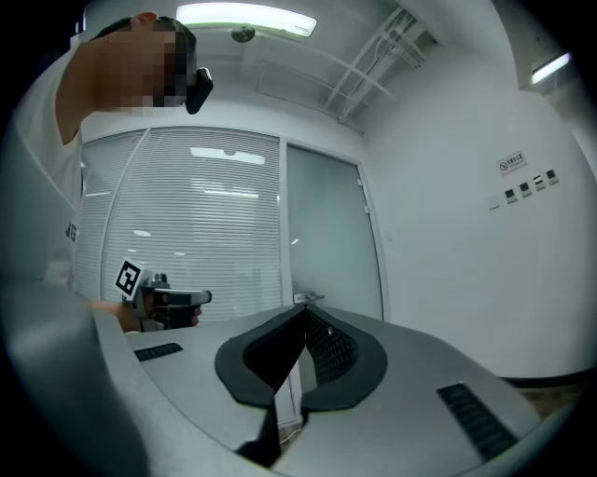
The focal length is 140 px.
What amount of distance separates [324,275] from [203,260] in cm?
79.6

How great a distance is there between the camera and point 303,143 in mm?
1217

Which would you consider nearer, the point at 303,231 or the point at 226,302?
the point at 226,302

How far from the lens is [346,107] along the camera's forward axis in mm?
1439

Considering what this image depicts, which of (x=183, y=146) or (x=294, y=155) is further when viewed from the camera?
(x=294, y=155)

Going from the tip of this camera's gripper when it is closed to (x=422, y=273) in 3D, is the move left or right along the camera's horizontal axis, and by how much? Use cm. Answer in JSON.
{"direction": "right", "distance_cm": 106.6}

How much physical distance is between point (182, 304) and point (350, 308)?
112.7 cm

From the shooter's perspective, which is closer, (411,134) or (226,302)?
(226,302)

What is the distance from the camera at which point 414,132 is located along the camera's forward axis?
1.009 metres

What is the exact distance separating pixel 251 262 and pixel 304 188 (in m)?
0.717

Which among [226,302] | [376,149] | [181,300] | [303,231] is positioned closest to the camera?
[181,300]

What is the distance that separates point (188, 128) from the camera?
0.809 meters

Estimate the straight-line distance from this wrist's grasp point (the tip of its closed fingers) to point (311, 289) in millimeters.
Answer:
895

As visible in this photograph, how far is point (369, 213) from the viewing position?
1.336 metres

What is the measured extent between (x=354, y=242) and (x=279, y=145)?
1079mm

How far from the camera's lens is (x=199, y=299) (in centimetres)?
19.3

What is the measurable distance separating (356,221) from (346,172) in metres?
0.564

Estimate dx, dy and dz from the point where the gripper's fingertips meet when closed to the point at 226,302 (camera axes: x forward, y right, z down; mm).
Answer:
(586, -414, 322)

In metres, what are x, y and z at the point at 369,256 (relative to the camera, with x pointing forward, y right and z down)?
(1.225, 0.635, 0.195)

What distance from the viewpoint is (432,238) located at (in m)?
0.936

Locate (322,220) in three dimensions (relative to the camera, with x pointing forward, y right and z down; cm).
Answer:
(112.1, 16.8, -12.4)

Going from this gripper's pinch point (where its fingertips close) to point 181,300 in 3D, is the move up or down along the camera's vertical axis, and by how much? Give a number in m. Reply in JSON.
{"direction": "down", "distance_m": 0.048}

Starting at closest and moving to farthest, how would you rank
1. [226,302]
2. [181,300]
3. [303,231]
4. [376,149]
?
[181,300], [226,302], [303,231], [376,149]

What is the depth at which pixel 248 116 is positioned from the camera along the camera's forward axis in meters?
1.061

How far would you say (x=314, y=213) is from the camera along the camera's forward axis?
110.8 cm

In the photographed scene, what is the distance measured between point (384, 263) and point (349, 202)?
2.250 feet

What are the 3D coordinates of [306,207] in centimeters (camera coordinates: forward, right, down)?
(109.4, 4.0, -22.4)
